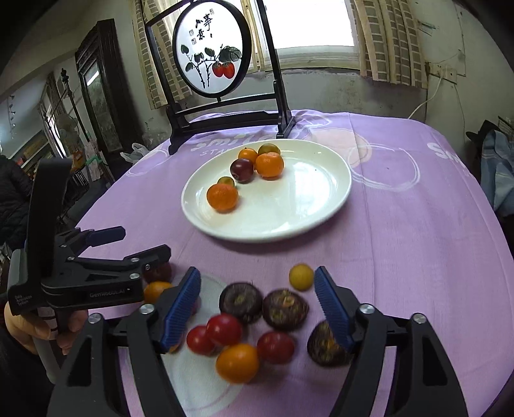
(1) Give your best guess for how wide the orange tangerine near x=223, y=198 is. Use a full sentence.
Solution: The width across the orange tangerine near x=223, y=198 works out to 4.4 cm.
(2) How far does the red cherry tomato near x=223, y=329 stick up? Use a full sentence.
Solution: In this pose, the height of the red cherry tomato near x=223, y=329 is 3.9 cm.
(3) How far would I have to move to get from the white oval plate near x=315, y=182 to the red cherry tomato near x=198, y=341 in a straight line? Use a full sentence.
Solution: The direct distance between the white oval plate near x=315, y=182 and the red cherry tomato near x=198, y=341 works out to 26.5 cm.
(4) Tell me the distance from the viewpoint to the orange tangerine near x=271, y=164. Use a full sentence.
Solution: Along the camera's viewing axis, the orange tangerine near x=271, y=164 is 29.8 cm out.
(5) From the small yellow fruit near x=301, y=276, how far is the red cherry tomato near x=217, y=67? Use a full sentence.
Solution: Between the small yellow fruit near x=301, y=276 and the red cherry tomato near x=217, y=67, the distance is 49.1 cm.
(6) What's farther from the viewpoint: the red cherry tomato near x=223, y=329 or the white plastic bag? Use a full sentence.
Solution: Between the red cherry tomato near x=223, y=329 and the white plastic bag, the one lying at greater depth is the white plastic bag.
